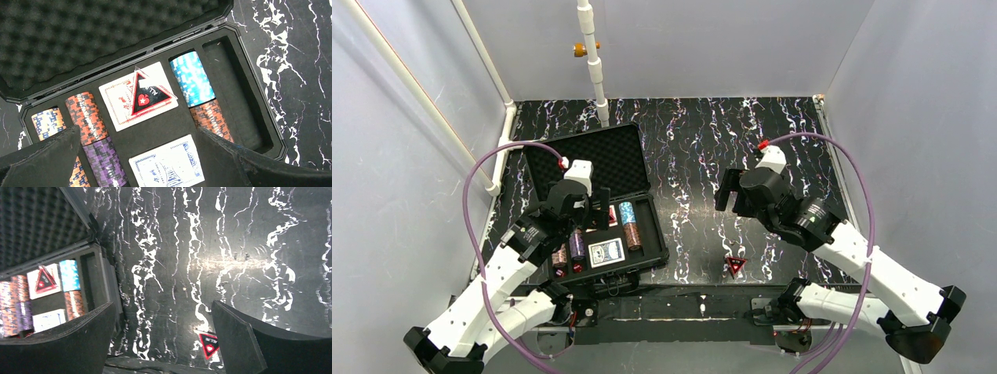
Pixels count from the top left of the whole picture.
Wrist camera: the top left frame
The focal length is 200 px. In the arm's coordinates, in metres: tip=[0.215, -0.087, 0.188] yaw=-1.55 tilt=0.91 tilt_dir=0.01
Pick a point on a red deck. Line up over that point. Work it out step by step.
Red deck: pixel (120, 110)
Spot straight below the gripper: (137, 124)
Gap right in the picture ≈ -0.023 m
Gap up in the picture ≈ 0.018 m
Picture right, in the arm's axes = (cos(yaw), sin(yaw)) = (cos(-1.55), sin(-1.55)) = (0.021, -1.000)
Picture up, in the arm's axes = (-sin(yaw), cos(yaw)) = (1.000, 0.021)
Move = gap right × picture right + gap up × picture up = -0.023 × (0.021, -1.000) + 0.018 × (1.000, 0.021) = (0.018, 0.023) m
Goal = tip + move = (0.215, -0.087) + (0.018, 0.023) = (0.233, -0.064) m
Length of the move = √(0.018² + 0.023²) = 0.029 m
Lined up to begin with (within 0.02 m)? 0.029 ≥ 0.02, so no
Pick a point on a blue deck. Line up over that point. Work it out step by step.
Blue deck: pixel (166, 168)
Spot straight below the gripper: (137, 124)
Gap right in the picture ≈ 0.040 m
Gap up in the picture ≈ -0.060 m
Picture right, in the arm's axes = (cos(yaw), sin(yaw)) = (cos(-1.55), sin(-1.55)) = (0.021, -1.000)
Picture up, in the arm's axes = (-sin(yaw), cos(yaw)) = (1.000, 0.021)
Move = gap right × picture right + gap up × picture up = 0.040 × (0.021, -1.000) + (-0.060) × (1.000, 0.021) = (-0.059, -0.041) m
Goal = tip + move = (0.215, -0.087) + (-0.059, -0.041) = (0.156, -0.128) m
Length of the move = √((-0.059)² + (-0.041)²) = 0.072 m
Lined up to begin with (within 0.02 m)? 0.072 ≥ 0.02, so no
